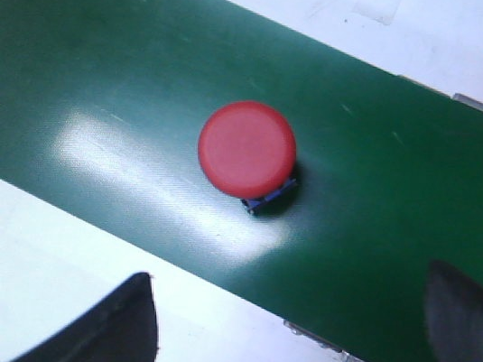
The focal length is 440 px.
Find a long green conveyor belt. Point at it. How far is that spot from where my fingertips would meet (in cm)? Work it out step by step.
Where the fingertips would meet: pixel (294, 301), depth: about 11.7 cm
Long green conveyor belt: pixel (119, 63), depth: about 25.6 cm
Ahead = object depth - fingertip depth = 25.6 - 11.7 = 13.9 cm
Right of the fingertips: about -10.0 cm
Down from the fingertips: about -9.9 cm
Distance = sqrt(ahead^2 + right^2 + down^2) = sqrt(13.9^2 + (-10.0)^2 + (-9.9)^2) = 19.8 cm
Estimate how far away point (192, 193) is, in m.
0.245
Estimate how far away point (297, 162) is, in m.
0.247
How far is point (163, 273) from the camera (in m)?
0.309
